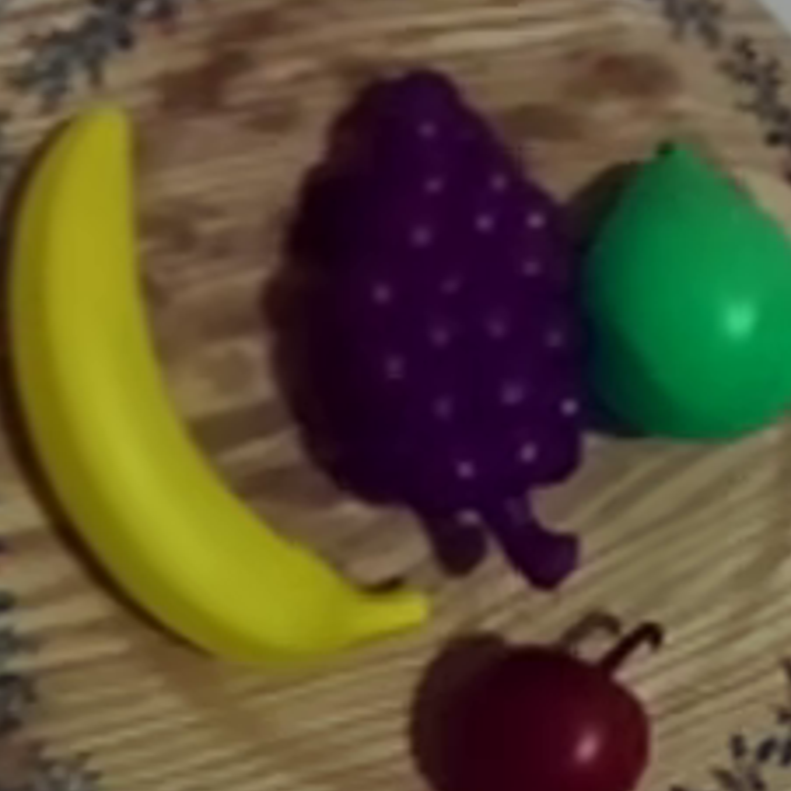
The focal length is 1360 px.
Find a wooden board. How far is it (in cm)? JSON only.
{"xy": [215, 778], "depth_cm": 35.8}
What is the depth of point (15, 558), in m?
0.342
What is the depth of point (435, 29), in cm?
37.2
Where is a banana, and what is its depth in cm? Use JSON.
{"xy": [222, 582], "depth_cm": 32.9}
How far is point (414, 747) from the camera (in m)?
0.374
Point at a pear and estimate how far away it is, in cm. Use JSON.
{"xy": [698, 271], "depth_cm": 33.6}
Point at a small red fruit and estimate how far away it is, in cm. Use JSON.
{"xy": [551, 729], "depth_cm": 34.4}
